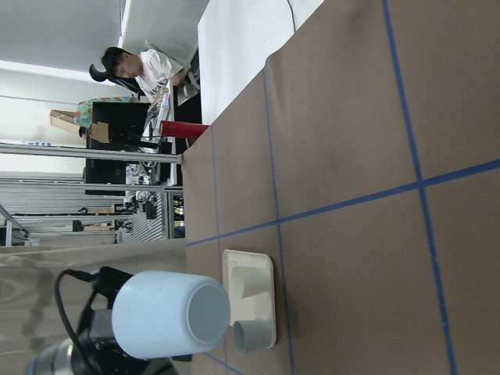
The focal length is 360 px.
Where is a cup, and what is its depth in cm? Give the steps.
Position in the image: (252, 333)
Edge pixels: (233, 337), (272, 337)
Apparent size = 272 - 233 = 39 px
Physical size ~ 9.5 cm
Distance from the camera = focal length * physical size / apparent size = 360 * 9.5 / 39 = 87.7 cm
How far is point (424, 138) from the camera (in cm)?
49.6
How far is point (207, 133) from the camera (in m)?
1.33
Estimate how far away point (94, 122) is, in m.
2.21
